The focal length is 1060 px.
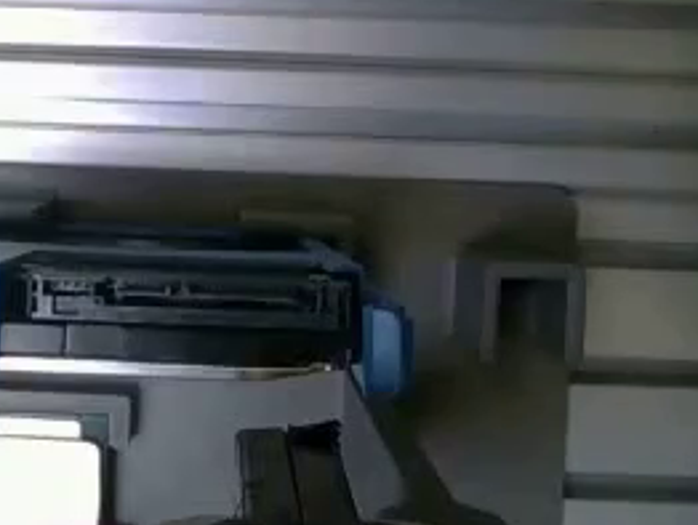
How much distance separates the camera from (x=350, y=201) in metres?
0.349

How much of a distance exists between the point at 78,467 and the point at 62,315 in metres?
0.147

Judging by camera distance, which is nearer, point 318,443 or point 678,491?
point 318,443

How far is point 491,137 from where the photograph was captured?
353mm

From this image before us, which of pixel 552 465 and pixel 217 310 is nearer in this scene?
pixel 217 310

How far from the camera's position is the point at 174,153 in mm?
340

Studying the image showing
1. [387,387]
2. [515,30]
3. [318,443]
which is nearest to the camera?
[318,443]

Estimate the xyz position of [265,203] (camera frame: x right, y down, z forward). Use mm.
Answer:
(-28, -19, 345)

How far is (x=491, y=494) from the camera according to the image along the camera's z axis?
36.1cm

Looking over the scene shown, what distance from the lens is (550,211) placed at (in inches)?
14.05

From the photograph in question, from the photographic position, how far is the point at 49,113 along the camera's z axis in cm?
33.5

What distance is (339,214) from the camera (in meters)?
0.349

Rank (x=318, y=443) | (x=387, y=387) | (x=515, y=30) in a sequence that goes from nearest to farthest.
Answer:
(x=318, y=443) < (x=387, y=387) < (x=515, y=30)

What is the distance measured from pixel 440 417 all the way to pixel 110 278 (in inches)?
7.02

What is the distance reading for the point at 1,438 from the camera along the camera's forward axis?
1.071 ft

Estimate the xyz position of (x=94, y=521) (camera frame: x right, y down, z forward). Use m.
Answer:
(-0.081, 0.082, 0.336)

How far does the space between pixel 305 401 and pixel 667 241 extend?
5.12 inches

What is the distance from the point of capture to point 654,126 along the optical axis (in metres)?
0.360

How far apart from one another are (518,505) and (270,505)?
233 millimetres

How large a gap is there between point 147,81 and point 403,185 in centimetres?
9.0

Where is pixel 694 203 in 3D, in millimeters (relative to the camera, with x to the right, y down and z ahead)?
(112, -20, 365)

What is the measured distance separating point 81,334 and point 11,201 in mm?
142
